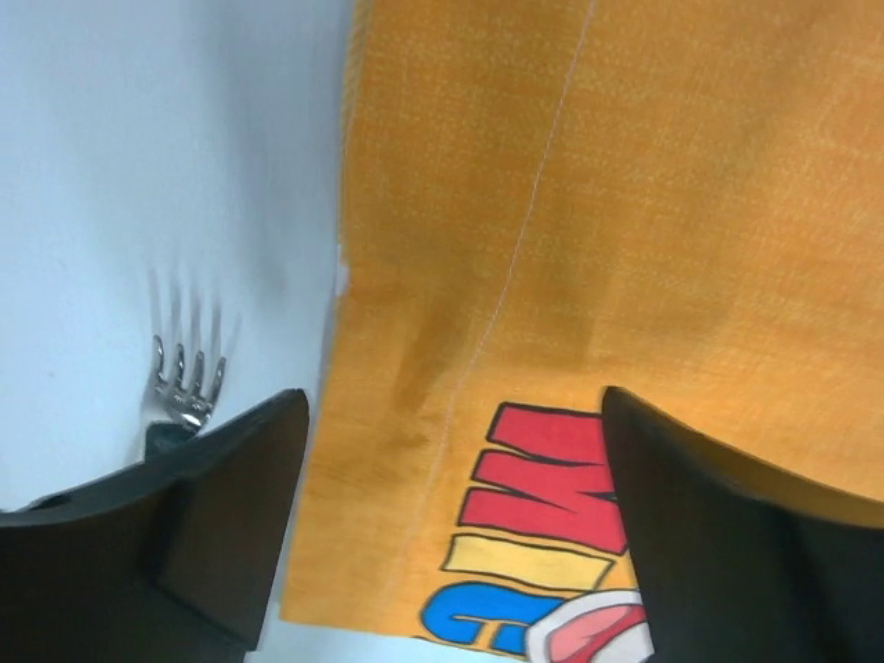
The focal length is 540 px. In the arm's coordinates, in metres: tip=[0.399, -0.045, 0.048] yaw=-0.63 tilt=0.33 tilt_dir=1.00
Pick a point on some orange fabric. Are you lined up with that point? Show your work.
Orange fabric: pixel (695, 268)
Going straight down, the gripper lands at: (455, 348)
Error right in the image ≈ 0.069 m
Error up in the image ≈ 0.029 m
Image right, in the arm's axes = (cos(yaw), sin(yaw)) = (cos(-0.63), sin(-0.63)) = (0.808, -0.589)
Image up, in the arm's axes = (-sin(yaw), cos(yaw)) = (0.589, 0.808)
Move = error right * image right + error up * image up = 0.069 * (0.808, -0.589) + 0.029 * (0.589, 0.808) = (0.073, -0.017) m
Target = tip + move = (0.399, -0.045) + (0.073, -0.017) = (0.472, -0.062) m
Distance to move = sqrt(0.073^2 + (-0.017)^2) = 0.075 m
Lined up (within 0.02 m)? 0.075 >= 0.02, so no
